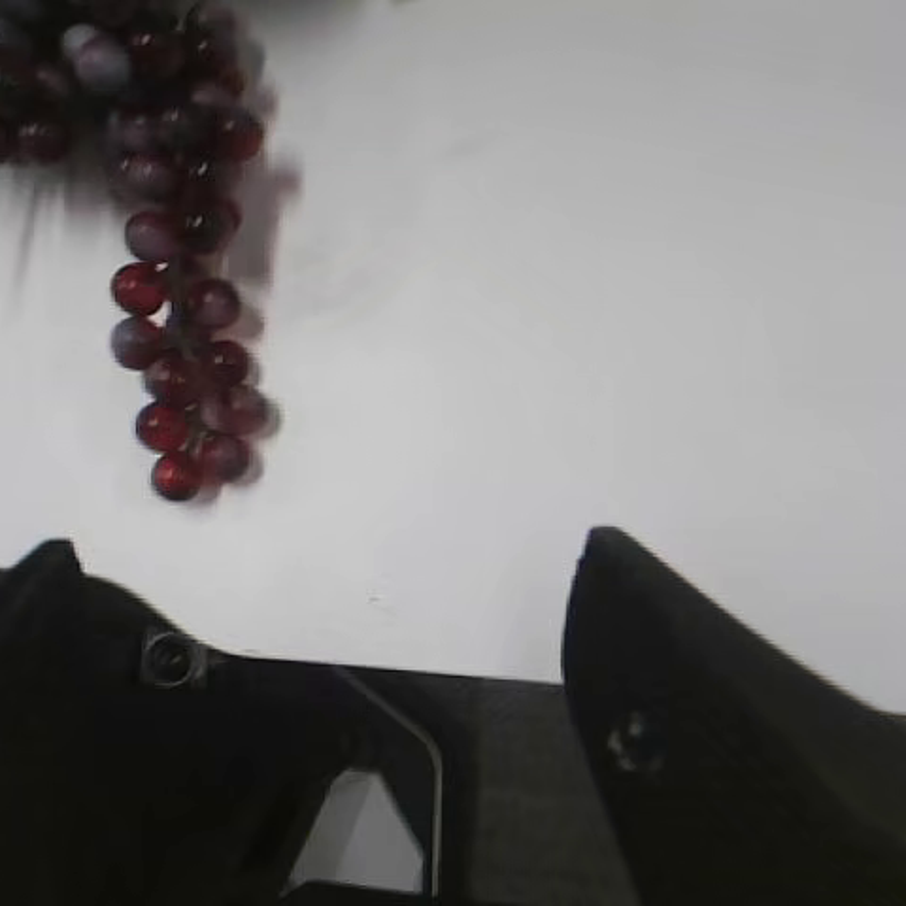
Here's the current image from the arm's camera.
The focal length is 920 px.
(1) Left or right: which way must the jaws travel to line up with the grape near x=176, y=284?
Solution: left
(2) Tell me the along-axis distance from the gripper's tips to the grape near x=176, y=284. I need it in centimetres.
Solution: 18.9
